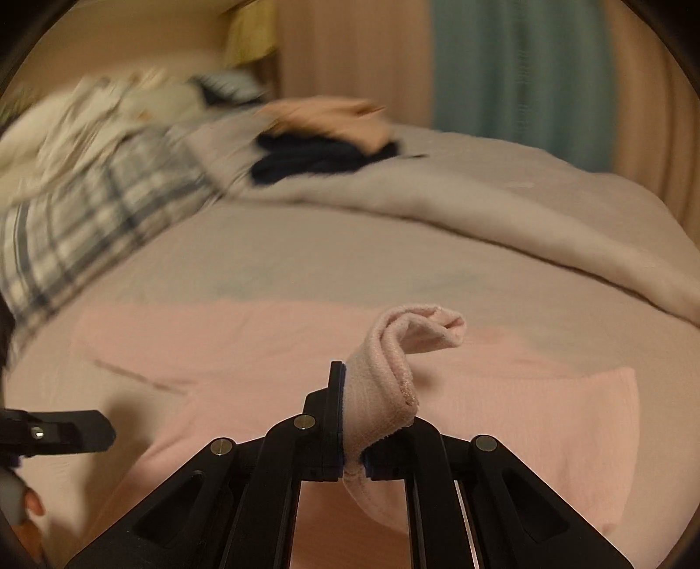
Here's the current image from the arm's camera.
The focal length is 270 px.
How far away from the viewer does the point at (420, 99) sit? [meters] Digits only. 0.764
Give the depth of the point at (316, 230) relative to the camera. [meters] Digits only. 0.395
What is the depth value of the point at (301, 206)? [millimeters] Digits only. 471
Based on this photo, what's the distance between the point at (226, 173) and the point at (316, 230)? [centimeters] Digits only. 30.7
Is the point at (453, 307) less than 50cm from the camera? Yes.
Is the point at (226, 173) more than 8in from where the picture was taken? Yes.
